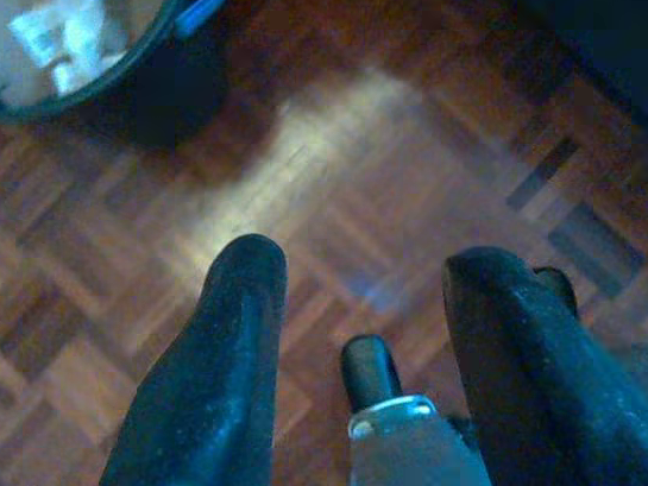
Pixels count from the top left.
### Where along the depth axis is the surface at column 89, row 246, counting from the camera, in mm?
695mm

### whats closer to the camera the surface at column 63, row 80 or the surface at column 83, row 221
the surface at column 63, row 80

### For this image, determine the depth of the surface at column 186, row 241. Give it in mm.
688mm

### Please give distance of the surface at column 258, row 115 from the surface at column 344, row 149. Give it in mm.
130mm

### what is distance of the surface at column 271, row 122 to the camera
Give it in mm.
677mm

